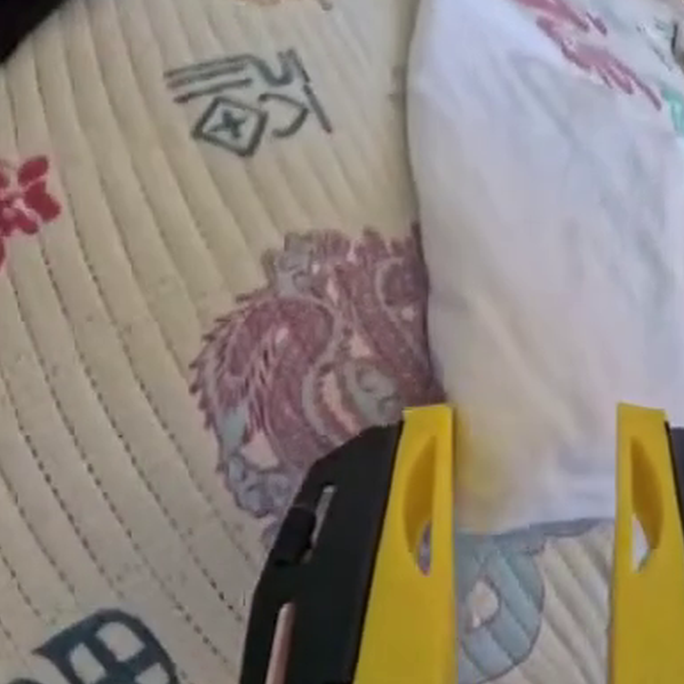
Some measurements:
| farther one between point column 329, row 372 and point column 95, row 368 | point column 329, row 372 |
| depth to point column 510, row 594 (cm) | 21.8 |
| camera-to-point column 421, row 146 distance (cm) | 28.6 |
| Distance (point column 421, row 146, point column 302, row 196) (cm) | 8.4 |
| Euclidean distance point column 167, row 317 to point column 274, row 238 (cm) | 6.1 |
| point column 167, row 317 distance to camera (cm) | 21.0 |
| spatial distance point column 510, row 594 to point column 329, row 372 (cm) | 14.0 |
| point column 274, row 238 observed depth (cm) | 23.9 |
